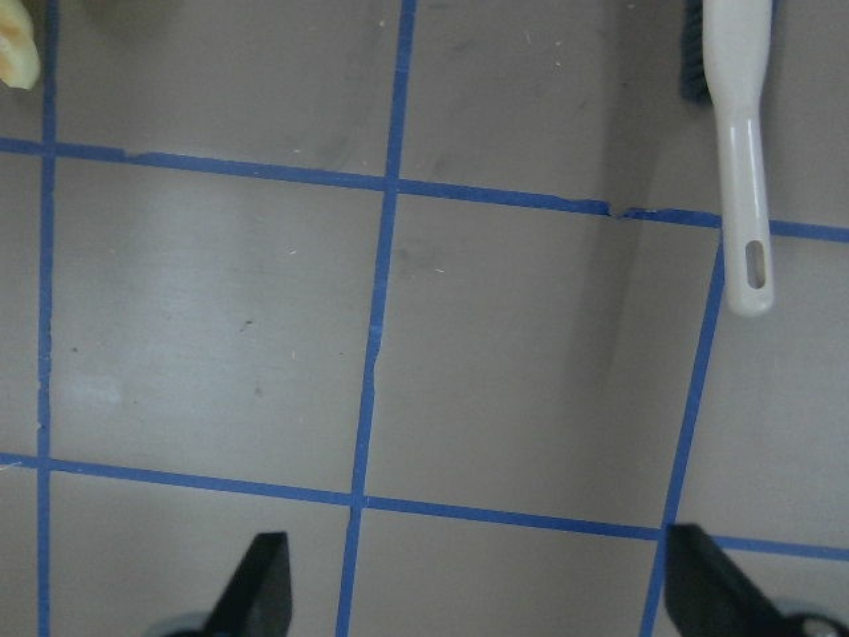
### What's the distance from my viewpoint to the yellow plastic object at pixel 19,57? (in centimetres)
It's about 40.2 cm away.

